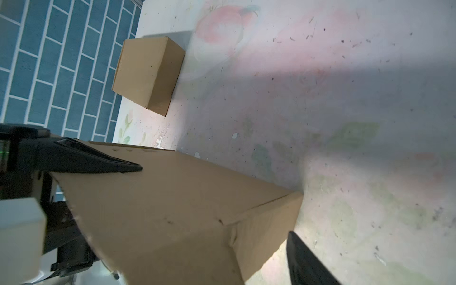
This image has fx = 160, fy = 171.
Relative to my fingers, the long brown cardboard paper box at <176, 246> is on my left.
